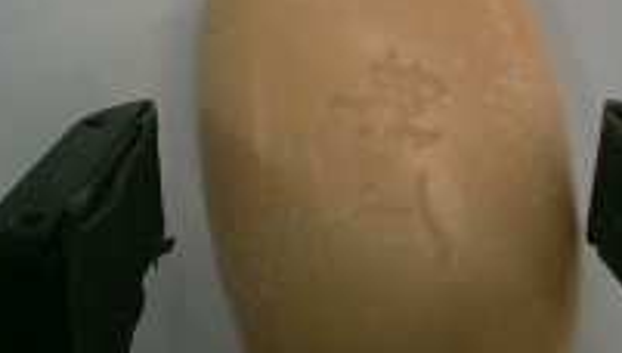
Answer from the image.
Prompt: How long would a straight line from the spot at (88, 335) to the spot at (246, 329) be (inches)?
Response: 1.0in.

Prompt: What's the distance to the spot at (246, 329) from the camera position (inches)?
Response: 3.7in.

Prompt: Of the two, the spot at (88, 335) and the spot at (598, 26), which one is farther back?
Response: The spot at (598, 26).

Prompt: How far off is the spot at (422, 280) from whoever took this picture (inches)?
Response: 3.4in.

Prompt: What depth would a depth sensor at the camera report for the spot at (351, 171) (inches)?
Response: 3.4in.

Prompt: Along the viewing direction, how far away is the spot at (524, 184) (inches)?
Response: 3.5in.

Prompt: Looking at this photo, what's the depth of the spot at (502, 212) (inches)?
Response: 3.5in.

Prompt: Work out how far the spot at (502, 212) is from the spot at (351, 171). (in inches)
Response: 0.8in.

